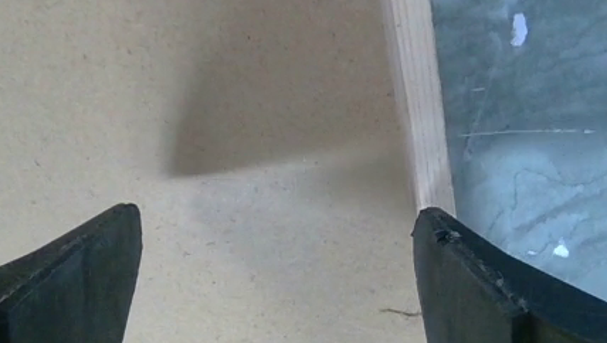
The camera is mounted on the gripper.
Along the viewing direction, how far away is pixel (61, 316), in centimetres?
10.1 centimetres
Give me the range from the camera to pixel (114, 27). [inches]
6.6 inches
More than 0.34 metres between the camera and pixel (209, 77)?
no
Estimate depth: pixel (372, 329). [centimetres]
20.3 centimetres
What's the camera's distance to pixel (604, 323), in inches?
3.0 inches
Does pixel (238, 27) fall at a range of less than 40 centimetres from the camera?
yes
